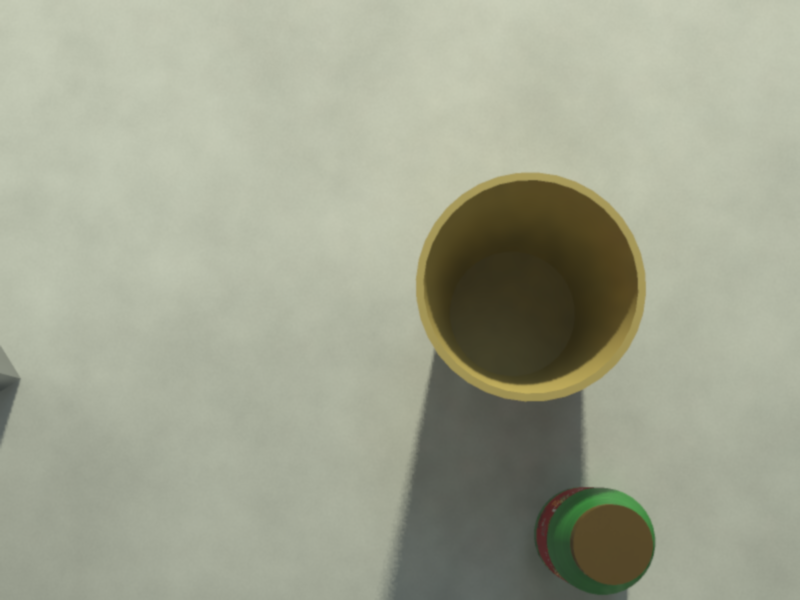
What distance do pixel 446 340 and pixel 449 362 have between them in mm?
47

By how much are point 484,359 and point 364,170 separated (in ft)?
0.332

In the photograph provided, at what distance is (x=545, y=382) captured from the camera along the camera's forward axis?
0.703 meters

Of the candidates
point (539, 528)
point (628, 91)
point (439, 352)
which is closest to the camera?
point (439, 352)

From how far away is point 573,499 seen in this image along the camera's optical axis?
26.97 inches

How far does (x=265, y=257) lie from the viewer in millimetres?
778

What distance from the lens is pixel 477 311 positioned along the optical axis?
771 mm

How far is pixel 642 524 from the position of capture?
0.652 meters

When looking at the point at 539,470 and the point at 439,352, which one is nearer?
the point at 439,352

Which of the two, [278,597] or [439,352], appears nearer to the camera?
[439,352]

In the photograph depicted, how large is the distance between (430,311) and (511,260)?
0.106 m

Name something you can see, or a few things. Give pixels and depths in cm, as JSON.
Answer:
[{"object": "cup", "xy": [530, 286], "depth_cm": 77.2}]

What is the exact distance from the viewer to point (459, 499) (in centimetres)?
76.6

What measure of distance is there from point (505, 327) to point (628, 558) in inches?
5.97

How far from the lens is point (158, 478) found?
30.22 inches

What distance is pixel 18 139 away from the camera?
2.570 feet

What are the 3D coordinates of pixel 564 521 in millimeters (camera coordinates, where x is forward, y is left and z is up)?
(678, -64, -87)

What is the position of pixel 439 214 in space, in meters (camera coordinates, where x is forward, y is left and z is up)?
(0.780, -0.018, 0.038)
